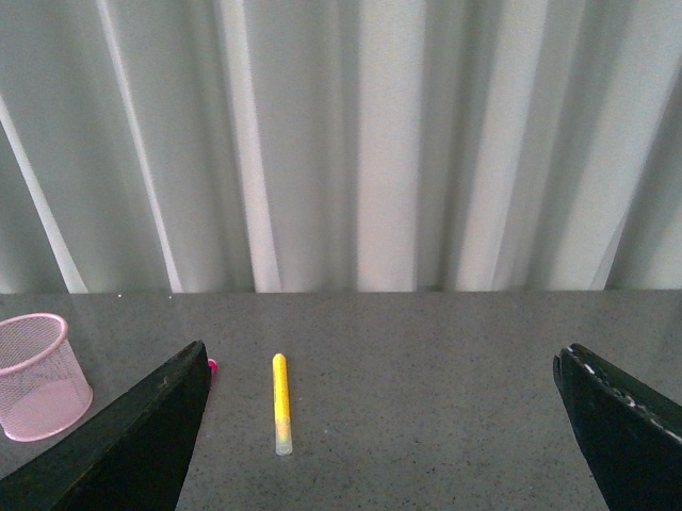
Shift the hand to face the cup at pixel (39,375): how much over and up or down (cm)? Round it. Number only. Use signs: + is right and up. [-29, -22]
Tell me whether the jaws would still fall short of the cup at pixel (39,375) once pushed 30cm along their axis. no
